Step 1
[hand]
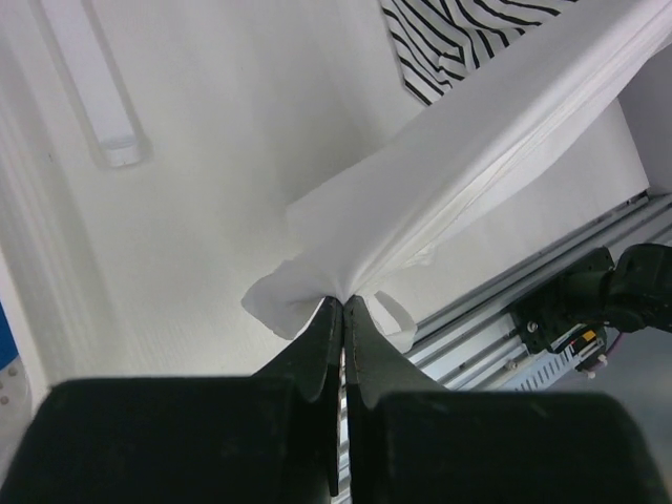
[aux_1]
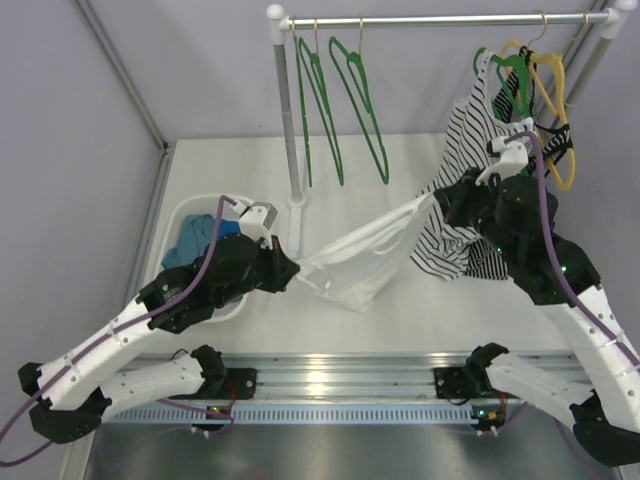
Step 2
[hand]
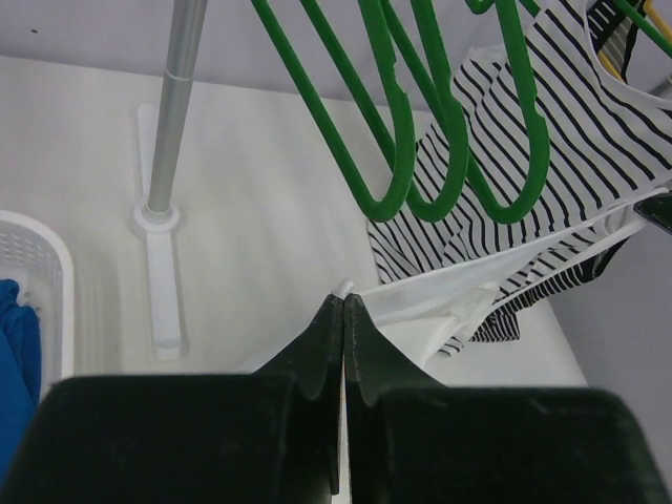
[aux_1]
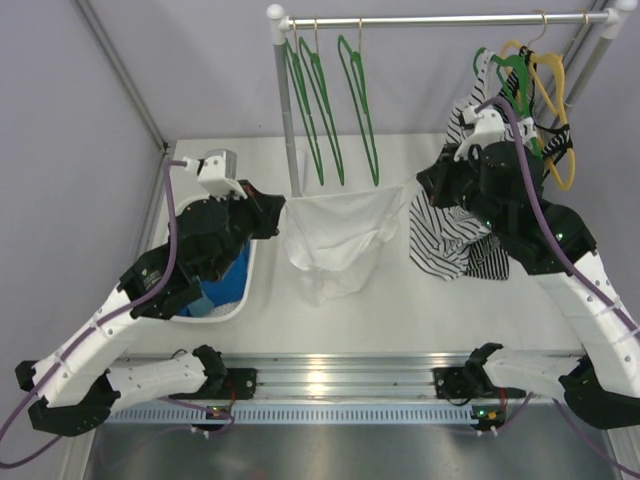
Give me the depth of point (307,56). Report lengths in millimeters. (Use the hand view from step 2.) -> ~710 mm
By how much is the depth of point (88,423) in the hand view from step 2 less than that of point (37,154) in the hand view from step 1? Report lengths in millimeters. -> 298 mm
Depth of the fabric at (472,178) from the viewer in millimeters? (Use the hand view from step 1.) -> ~150 mm
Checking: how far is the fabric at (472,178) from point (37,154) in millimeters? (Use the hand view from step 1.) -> ~350 mm
